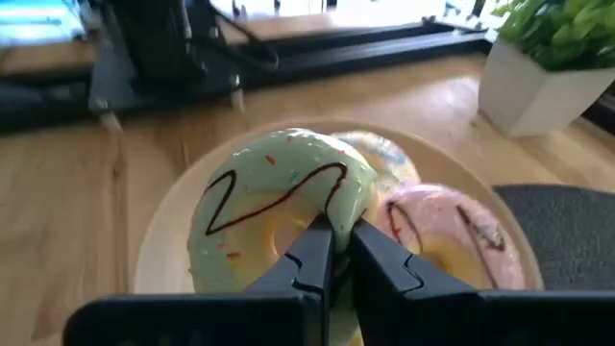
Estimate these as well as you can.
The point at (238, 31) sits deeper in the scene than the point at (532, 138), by 71 millimeters.
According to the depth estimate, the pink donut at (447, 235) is 134 millimeters from the camera.
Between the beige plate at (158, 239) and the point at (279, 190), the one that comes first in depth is the point at (279, 190).
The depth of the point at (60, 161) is 231 millimeters.
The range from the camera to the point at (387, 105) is 295 millimeters.
